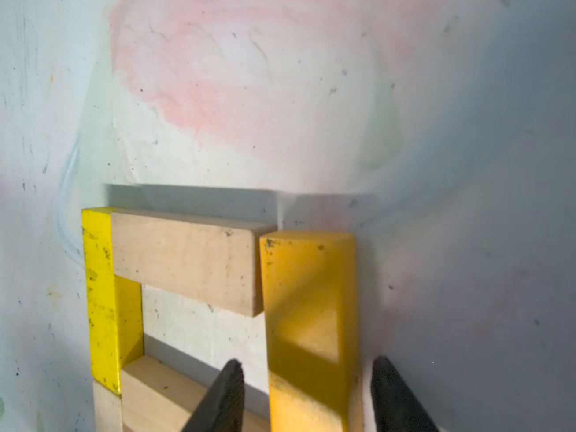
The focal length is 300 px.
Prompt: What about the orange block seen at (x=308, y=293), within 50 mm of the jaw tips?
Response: yes

